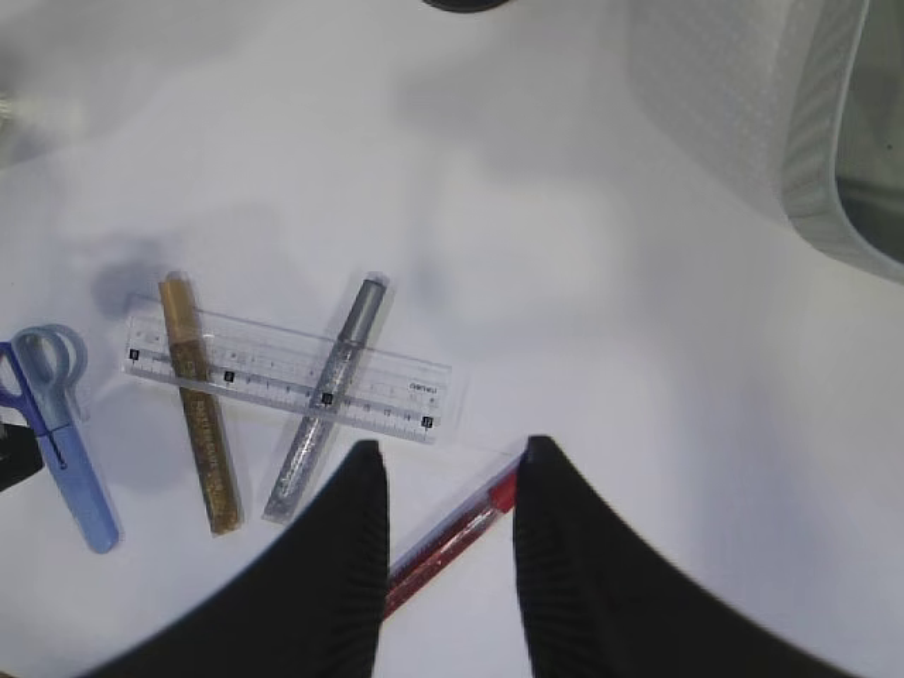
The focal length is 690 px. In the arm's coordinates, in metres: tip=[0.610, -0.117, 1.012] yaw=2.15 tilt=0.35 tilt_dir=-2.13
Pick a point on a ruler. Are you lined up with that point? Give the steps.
Ruler: at (291, 375)
Where the gripper would land: (506, 314)
Gap right in the image ≈ -0.106 m
Gap up in the image ≈ -0.030 m
Image right, in the arm's axes = (cos(yaw), sin(yaw)) = (cos(2.15), sin(2.15)) = (-0.547, 0.837)
Image up, in the arm's axes = (-sin(yaw), cos(yaw)) = (-0.837, -0.547)
Move = gap right × image right + gap up × image up = -0.106 × (-0.547, 0.837) + (-0.030) × (-0.837, -0.547) = (0.083, -0.072) m
Goal = tip + move = (0.610, -0.117) + (0.083, -0.072) = (0.693, -0.189) m
Length of the move = √(0.083² + (-0.072)²) = 0.110 m
Lined up (within 0.02 m)? 0.110 ≥ 0.02, so no
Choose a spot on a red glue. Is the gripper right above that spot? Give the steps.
Red glue: at (454, 543)
Where the gripper would land: (506, 314)
Gap right in the image ≈ -0.023 m
Gap up in the image ≈ -0.109 m
Image right, in the arm's axes = (cos(yaw), sin(yaw)) = (cos(2.15), sin(2.15)) = (-0.547, 0.837)
Image up, in the arm's axes = (-sin(yaw), cos(yaw)) = (-0.837, -0.547)
Move = gap right × image right + gap up × image up = -0.023 × (-0.547, 0.837) + (-0.109) × (-0.837, -0.547) = (0.104, 0.040) m
Goal = tip + move = (0.610, -0.117) + (0.104, 0.040) = (0.714, -0.077) m
Length of the move = √(0.104² + 0.040²) = 0.111 m
Lined up (within 0.02 m)? 0.111 ≥ 0.02, so no
